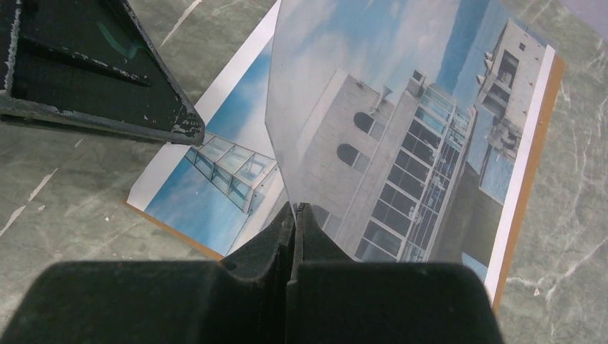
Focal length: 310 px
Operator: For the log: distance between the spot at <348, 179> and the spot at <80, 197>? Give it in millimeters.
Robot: 187
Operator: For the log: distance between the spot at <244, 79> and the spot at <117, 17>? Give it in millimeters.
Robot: 123
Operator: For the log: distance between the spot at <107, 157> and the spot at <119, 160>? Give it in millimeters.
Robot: 8
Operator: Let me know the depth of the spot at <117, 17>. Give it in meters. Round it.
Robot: 0.13
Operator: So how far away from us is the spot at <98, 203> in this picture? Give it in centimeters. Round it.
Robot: 20
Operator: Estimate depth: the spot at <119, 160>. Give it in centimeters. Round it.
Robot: 21
